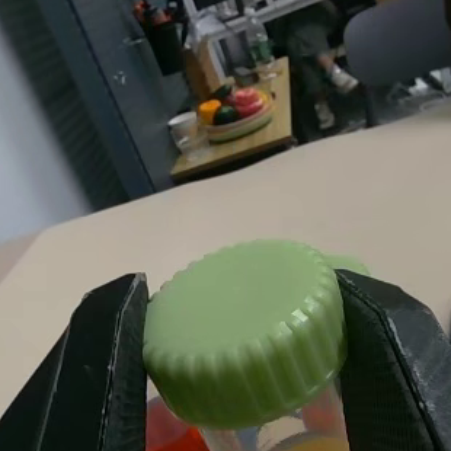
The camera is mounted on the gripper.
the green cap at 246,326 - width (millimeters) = 29
